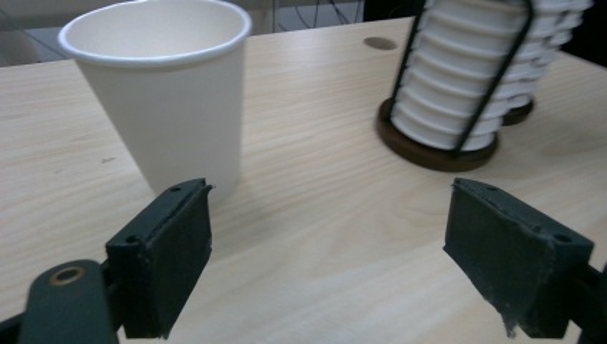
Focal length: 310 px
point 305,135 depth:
28 centimetres.
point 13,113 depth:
27 centimetres.
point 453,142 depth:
24 centimetres.
